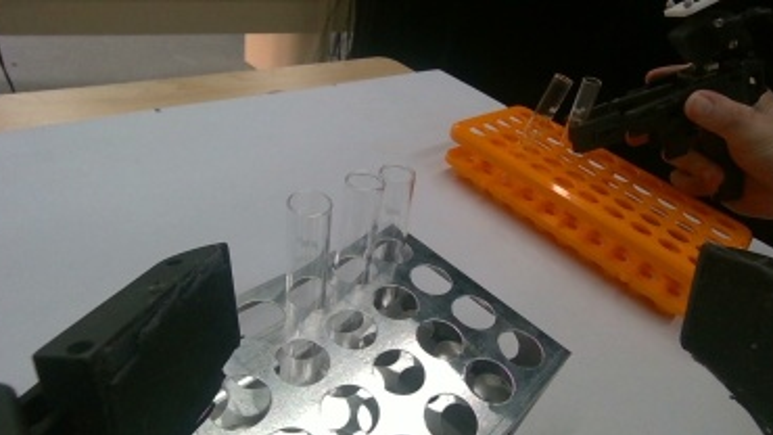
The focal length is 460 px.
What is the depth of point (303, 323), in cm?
16.4
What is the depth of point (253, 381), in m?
0.14
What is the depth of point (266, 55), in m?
2.03
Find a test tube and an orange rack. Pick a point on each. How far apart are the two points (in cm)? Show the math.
Test tube: at (397, 174), depth ≈ 18.6 cm
Orange rack: at (608, 210), depth ≈ 34.8 cm
Gap across the image ≈ 15.8 cm
Depth gap = 34.8 - 18.6 = 16.2 cm
Distance = sqrt(gap across the image^2 + depth gap^2) = sqrt(15.8^2 + 16.2^2) = 22.6 cm
